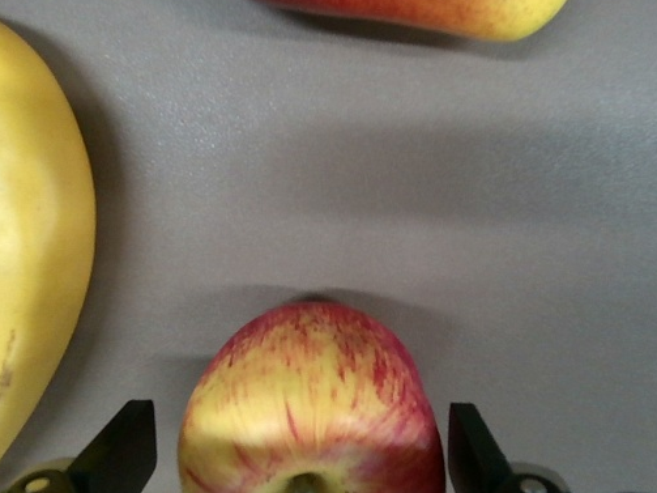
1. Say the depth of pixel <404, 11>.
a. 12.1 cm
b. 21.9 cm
a
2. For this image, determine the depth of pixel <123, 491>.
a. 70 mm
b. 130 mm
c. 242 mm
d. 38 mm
b
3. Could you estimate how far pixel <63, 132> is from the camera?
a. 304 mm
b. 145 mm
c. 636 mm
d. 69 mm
b
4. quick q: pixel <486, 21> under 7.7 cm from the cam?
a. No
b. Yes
a
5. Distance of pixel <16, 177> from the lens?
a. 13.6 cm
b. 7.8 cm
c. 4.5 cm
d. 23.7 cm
a
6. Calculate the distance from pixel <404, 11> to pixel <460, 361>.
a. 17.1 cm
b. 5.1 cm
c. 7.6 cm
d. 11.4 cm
d
